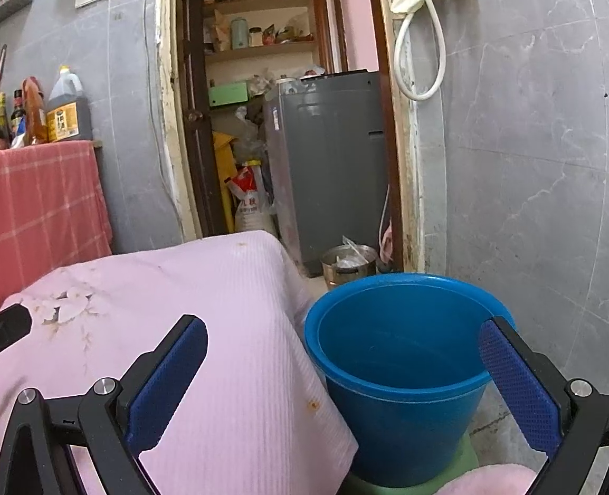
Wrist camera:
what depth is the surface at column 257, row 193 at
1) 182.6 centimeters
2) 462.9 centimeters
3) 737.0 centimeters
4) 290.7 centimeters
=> 1)
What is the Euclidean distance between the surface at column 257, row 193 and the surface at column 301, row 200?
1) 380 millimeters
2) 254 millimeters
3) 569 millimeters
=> 3)
